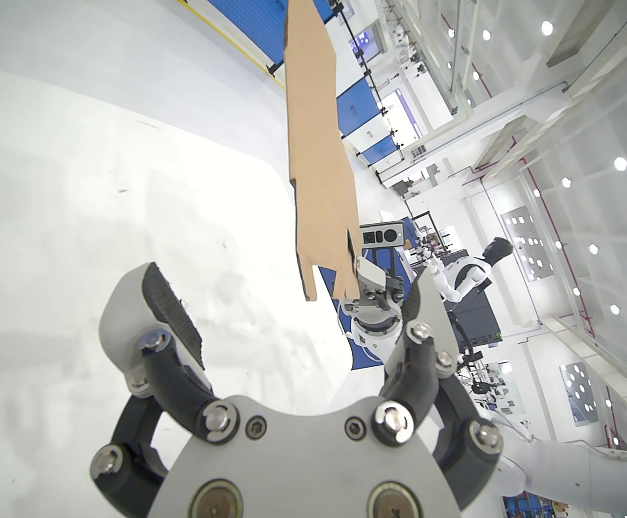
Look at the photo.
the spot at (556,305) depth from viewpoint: 18 ft
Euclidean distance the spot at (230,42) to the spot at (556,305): 28 ft
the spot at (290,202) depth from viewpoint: 2 ft
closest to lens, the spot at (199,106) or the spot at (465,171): the spot at (199,106)
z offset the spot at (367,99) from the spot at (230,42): 5 ft
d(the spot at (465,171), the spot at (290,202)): 28 ft
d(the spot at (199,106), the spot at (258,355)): 6 ft
